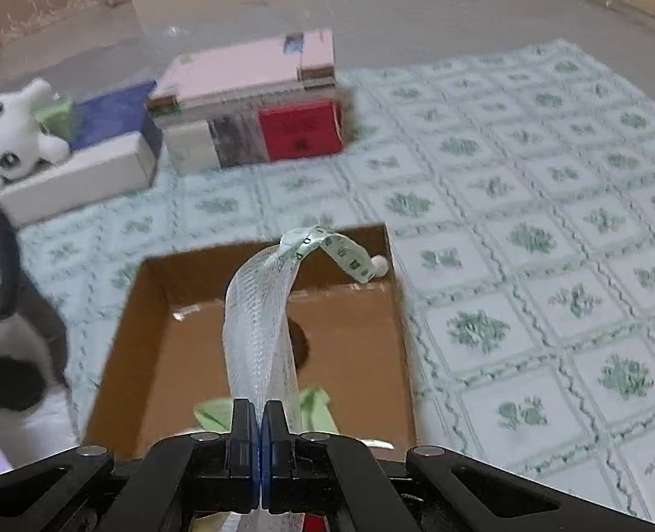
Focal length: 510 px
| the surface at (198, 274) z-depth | 44 centimeters |
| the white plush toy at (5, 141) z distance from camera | 57 centimeters |
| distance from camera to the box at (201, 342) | 43 centimeters |
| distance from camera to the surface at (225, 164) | 64 centimeters |
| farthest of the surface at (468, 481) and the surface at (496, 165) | the surface at (496, 165) |
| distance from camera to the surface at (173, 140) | 62 centimeters |
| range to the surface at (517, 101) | 69 centimeters |
